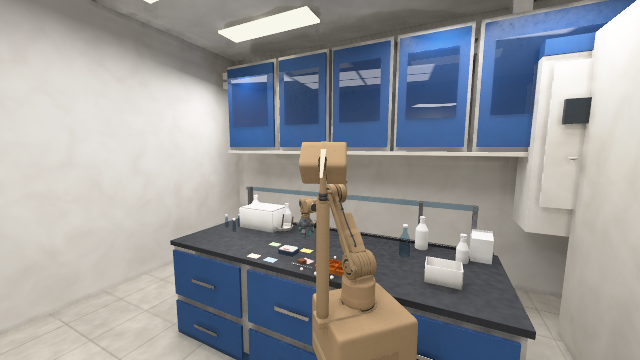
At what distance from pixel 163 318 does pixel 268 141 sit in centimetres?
235.9

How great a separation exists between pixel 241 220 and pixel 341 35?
2790mm

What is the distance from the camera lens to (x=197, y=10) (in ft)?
9.394

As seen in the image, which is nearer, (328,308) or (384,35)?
(328,308)

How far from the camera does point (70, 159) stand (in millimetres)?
2595

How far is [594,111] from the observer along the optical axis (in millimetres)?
1912

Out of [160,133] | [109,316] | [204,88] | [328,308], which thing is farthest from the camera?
[204,88]

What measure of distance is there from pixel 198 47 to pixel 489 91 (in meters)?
3.928

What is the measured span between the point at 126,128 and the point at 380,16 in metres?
3.309

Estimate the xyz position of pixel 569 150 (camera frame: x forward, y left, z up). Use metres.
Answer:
(2.075, -2.050, 0.242)

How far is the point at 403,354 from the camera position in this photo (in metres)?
1.021

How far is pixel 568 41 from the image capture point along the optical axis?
6.666 ft

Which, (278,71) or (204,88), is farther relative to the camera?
(204,88)

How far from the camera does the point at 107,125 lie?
9.390ft

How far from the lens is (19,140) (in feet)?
7.469

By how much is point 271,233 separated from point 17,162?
93.02 inches

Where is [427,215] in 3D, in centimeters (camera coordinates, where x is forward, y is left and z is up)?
(336.1, -143.1, -47.3)

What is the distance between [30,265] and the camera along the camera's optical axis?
7.812 ft

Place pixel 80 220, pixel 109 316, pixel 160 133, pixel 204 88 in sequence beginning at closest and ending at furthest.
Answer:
pixel 109 316, pixel 80 220, pixel 160 133, pixel 204 88

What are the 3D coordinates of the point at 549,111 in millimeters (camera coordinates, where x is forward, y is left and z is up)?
(2120, -1927, 575)

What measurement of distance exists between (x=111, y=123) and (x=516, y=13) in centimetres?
431.1

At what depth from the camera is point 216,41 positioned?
3.683 meters

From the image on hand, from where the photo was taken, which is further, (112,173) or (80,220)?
(112,173)
